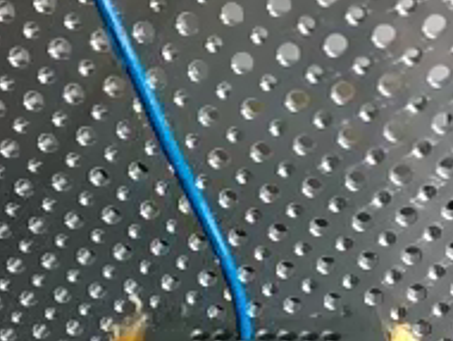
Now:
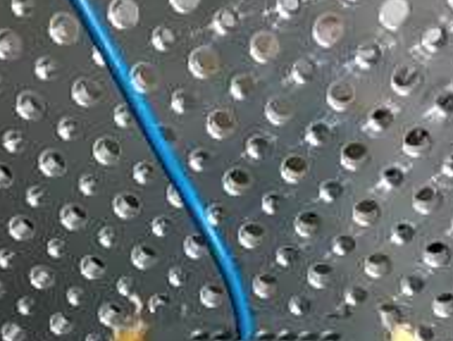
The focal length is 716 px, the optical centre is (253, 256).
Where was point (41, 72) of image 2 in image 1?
[248, 217]
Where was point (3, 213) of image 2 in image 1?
[206, 302]
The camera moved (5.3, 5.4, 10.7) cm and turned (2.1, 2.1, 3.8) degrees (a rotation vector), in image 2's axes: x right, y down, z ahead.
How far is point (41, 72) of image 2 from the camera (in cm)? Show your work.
In image 1: (248, 217)
Lens distortion: small
Without the rotation = (248, 217) rotated by (-2.1, -2.1, -3.8) degrees = (220, 245)
Disparity in x = 220 - 41 = 179 px
Pixels from centre = 220 - 253 = -33 px
Depth = (focal length * move right - pixels from centre * move ahead) / disparity = (716 * 5.3 - (-33) * 10.7) / 179 = (3794.8 - (-353.1)) / 179 = 4147.9 / 179 = 23.2 cm
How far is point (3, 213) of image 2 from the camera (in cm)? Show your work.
In image 1: (206, 302)
Lens distortion: small
Without the rotation = (206, 302) rotated by (-2.1, -2.1, -3.8) degrees = (183, 332)
Disparity in x = 183 - 3 = 180 px
Pixels from centre = 183 - 253 = -70 px
Depth = (focal length * move right - pixels from centre * move ahead) / disparity = (716 * 5.3 - (-70) * 10.7) / 180 = (3794.8 - (-749)) / 180 = 4543.8 / 180 = 25.2 cm
